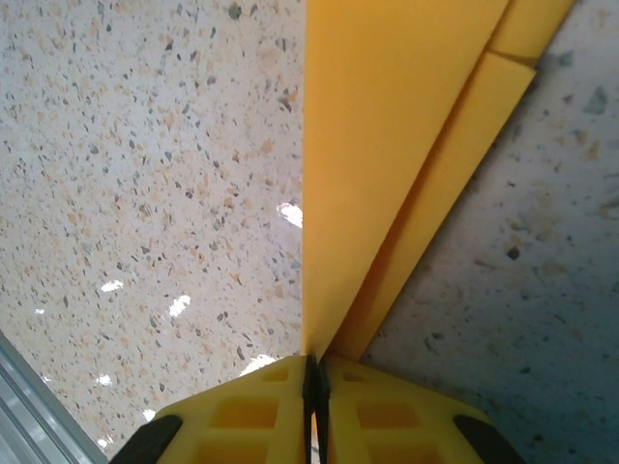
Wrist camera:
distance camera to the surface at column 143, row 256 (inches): 4.8
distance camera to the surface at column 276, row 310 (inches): 3.8
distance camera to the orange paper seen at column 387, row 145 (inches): 2.7
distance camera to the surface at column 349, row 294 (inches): 3.2
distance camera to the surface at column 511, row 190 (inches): 2.5
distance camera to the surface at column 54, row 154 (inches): 5.4
